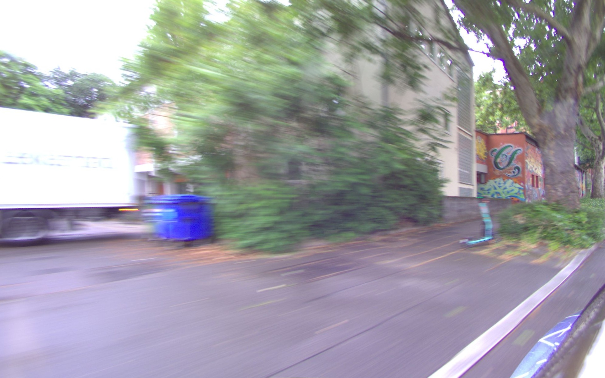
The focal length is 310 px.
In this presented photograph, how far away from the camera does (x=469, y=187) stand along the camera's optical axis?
65.0 feet

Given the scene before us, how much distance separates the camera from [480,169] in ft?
74.9

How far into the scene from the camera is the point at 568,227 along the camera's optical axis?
7.79 m

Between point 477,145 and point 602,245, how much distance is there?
14.3 meters

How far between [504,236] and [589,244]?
178 centimetres

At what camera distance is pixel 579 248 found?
23.5 feet

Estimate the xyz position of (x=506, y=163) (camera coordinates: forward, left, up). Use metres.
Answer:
(23.12, -15.36, 1.54)

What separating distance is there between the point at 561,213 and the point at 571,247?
1764 mm

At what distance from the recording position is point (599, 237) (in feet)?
27.0

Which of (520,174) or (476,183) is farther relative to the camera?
(476,183)

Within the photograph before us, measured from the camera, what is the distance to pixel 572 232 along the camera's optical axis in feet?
25.2

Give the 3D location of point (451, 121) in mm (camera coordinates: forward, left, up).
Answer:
(17245, -8454, 3419)

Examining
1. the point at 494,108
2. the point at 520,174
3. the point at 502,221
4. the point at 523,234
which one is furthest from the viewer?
the point at 494,108

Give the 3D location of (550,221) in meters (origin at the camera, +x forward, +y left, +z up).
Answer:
(8.02, -6.46, -0.90)

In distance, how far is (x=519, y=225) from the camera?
8.35 m

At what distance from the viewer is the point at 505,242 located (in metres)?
7.99

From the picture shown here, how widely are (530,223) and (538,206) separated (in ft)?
5.82

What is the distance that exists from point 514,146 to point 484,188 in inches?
137

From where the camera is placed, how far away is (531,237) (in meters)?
7.76

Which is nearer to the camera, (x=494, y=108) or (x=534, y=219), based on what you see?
(x=534, y=219)

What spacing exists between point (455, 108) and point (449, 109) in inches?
34.8

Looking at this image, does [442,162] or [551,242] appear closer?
[551,242]

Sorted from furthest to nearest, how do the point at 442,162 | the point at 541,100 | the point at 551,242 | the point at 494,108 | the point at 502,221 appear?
the point at 494,108 → the point at 442,162 → the point at 541,100 → the point at 502,221 → the point at 551,242
